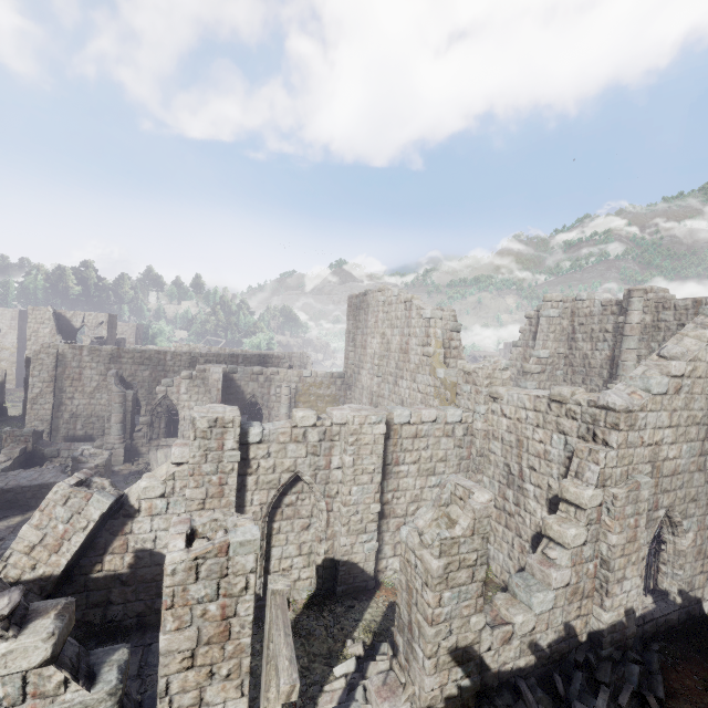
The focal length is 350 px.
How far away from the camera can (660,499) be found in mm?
10117

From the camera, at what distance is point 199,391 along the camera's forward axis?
23156 mm

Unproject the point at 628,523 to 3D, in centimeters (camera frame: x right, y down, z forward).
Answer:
(698, 431, 899)

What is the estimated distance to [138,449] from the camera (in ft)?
72.3

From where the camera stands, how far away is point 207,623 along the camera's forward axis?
17.4ft

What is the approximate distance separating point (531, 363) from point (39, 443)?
2919 cm

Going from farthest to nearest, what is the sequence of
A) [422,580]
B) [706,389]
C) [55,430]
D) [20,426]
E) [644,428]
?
1. [20,426]
2. [55,430]
3. [706,389]
4. [644,428]
5. [422,580]

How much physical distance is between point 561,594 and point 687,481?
5666mm

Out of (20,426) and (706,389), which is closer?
(706,389)

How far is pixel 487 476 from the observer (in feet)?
43.8

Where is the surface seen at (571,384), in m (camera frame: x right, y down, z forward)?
(12.53, 1.75, 20.41)

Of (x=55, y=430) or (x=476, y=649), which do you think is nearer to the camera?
(x=476, y=649)

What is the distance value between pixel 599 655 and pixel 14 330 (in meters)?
66.1

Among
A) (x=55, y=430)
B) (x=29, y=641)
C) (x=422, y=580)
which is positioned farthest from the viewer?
(x=55, y=430)

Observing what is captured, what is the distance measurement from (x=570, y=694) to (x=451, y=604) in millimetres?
4477

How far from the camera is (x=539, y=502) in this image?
1120cm

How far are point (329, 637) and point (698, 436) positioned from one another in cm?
1235

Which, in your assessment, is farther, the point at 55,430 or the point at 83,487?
the point at 55,430

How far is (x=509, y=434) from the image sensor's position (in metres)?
12.5

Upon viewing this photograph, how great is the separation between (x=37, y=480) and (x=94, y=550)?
9.42 m

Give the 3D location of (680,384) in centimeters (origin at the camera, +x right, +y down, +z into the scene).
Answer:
(927, 86, 1004)

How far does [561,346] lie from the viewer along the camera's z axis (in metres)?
20.8

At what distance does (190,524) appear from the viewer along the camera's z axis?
6105 mm
